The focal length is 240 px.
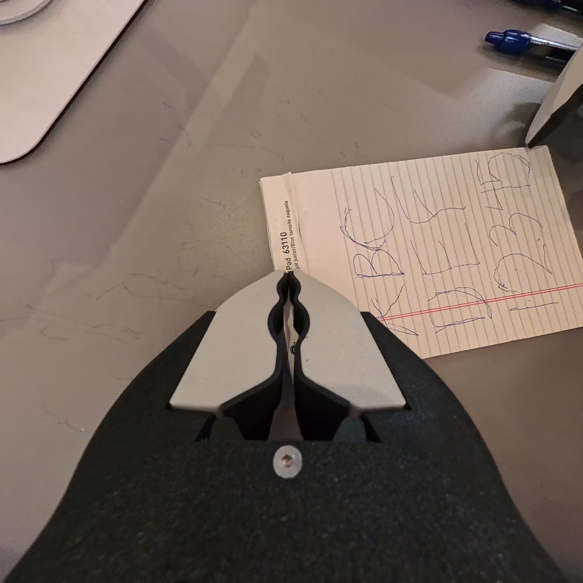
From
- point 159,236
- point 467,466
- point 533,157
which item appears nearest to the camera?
point 467,466

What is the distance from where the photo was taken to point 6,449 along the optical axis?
12.7cm

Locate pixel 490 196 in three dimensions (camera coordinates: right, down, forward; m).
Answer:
(0.137, -0.065, 0.168)

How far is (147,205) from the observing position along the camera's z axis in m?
0.149

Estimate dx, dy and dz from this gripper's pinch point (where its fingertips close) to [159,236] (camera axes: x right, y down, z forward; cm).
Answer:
(-7.8, -2.3, 0.4)

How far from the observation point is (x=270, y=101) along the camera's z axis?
164 mm

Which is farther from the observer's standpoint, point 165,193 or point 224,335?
point 165,193

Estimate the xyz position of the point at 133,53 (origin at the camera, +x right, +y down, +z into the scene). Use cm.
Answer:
(-10.3, -15.6, 16.0)

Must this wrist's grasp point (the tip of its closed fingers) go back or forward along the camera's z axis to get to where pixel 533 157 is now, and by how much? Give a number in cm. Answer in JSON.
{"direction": "forward", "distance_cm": 3.2}

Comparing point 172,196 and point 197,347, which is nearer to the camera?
point 197,347

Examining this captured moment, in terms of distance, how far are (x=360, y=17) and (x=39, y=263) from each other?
0.887ft

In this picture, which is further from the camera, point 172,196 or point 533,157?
point 533,157

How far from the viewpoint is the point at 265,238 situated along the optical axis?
0.153m

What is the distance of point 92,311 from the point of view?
0.457ft

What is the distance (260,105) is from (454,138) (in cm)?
13.7

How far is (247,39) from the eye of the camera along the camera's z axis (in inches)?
6.64

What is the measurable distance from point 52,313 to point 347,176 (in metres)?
0.193

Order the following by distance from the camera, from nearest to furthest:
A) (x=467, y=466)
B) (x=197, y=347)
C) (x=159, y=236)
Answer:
(x=467, y=466), (x=197, y=347), (x=159, y=236)

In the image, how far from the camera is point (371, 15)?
179mm

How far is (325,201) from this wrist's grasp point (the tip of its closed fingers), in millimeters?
55

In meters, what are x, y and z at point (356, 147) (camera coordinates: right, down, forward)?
(0.044, -0.097, 0.165)

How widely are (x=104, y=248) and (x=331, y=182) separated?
5.66 inches

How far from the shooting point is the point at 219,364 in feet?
0.243

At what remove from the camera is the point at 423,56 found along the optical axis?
0.178 meters

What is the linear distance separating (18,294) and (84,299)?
0.035 metres

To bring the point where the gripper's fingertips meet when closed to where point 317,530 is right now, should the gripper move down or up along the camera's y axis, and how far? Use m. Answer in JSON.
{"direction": "down", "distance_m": 0.049}

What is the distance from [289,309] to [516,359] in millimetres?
149
